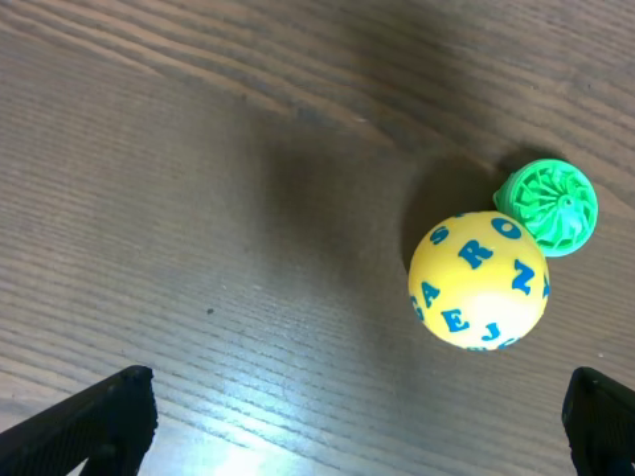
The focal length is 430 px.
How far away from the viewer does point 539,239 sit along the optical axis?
21.1 cm

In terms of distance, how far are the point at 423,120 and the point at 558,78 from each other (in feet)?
0.289

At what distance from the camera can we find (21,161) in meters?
0.242

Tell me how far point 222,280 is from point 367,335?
84 millimetres

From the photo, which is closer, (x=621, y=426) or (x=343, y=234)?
(x=621, y=426)

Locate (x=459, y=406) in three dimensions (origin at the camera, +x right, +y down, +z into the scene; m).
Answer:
(0.079, 0.094, 0.232)

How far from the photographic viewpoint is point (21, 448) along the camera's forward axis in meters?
0.064

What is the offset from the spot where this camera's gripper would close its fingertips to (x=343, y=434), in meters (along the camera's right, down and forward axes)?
(0.007, 0.072, 0.136)

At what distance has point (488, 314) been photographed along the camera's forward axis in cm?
17.5

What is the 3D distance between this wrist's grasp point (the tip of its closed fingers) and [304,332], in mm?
142

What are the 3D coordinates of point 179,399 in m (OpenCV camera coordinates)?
(-0.072, 0.086, 0.233)

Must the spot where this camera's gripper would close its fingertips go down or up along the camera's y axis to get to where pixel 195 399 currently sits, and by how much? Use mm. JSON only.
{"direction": "down", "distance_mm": 52}

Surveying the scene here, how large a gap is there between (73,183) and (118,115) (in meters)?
0.044

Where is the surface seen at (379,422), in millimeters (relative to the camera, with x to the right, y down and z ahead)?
(34, 101, 231)

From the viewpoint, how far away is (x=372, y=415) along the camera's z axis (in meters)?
0.232

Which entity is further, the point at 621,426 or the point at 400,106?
the point at 400,106

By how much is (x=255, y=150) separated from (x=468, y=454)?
8.10 inches

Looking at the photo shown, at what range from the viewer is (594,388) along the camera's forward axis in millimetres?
79

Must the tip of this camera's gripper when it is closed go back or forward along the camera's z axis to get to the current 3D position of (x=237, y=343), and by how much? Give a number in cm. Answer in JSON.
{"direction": "forward", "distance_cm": 14.0}

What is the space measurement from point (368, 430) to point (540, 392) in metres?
0.100

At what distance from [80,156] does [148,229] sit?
0.054 metres

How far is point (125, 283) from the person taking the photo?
0.237m

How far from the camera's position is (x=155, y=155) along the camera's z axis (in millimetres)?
242

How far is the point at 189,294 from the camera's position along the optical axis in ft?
0.777
